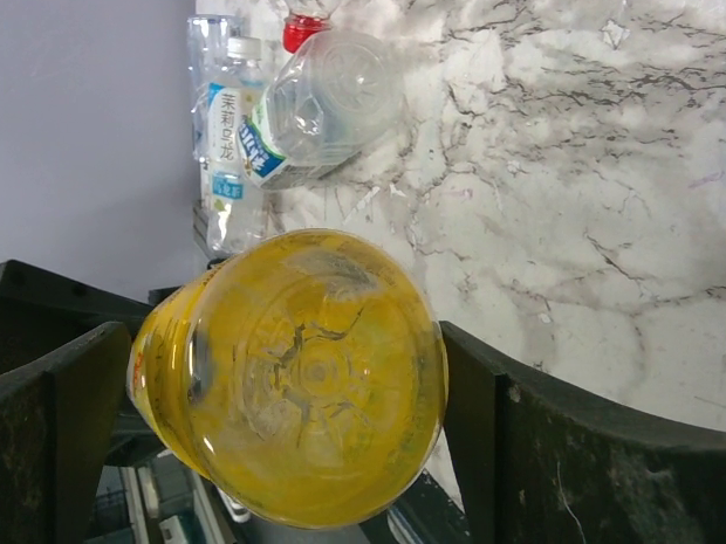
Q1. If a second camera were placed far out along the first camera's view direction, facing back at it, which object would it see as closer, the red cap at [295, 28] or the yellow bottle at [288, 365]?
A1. the red cap

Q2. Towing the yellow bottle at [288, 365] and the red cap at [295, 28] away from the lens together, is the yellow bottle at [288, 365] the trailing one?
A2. yes

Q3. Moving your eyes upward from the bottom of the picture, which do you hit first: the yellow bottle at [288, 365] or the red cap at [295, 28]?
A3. the yellow bottle

